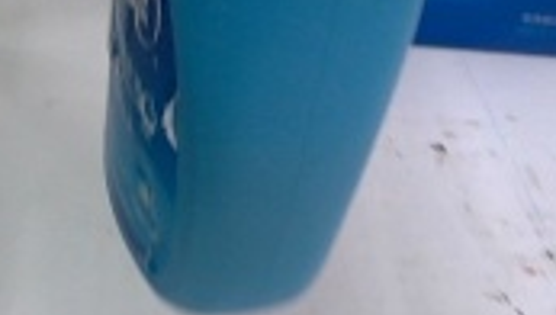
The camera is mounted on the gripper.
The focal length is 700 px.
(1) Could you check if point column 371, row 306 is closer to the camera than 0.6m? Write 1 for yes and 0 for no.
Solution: 1
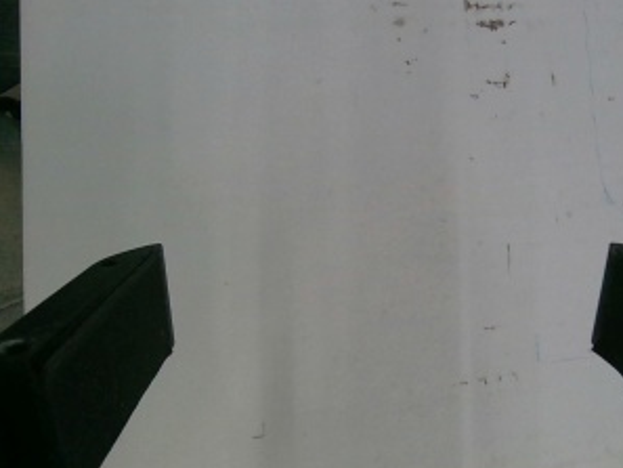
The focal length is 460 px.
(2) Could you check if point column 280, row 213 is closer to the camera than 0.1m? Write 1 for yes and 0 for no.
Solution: 0
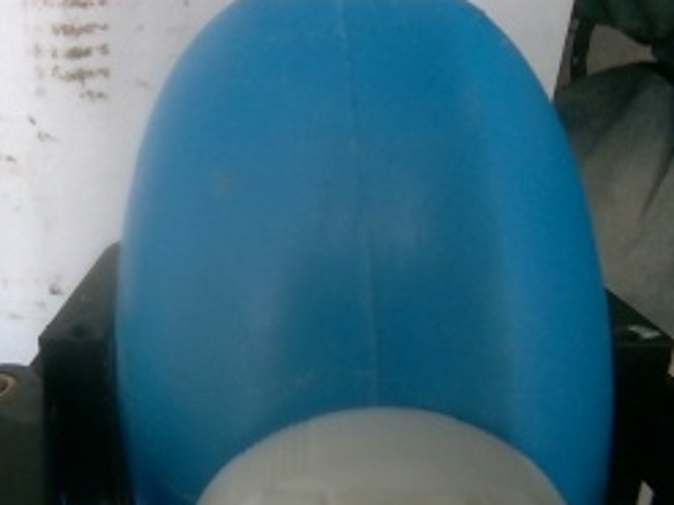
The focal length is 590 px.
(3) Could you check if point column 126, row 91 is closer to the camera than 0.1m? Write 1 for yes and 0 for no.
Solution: 0
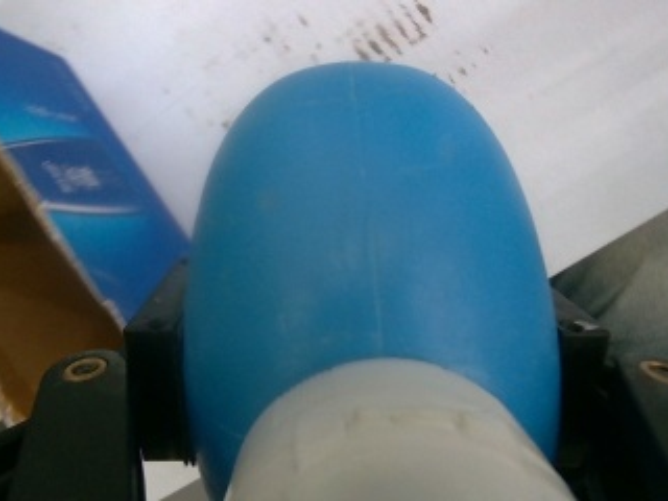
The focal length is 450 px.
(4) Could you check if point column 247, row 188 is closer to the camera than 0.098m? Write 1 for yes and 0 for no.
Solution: 1
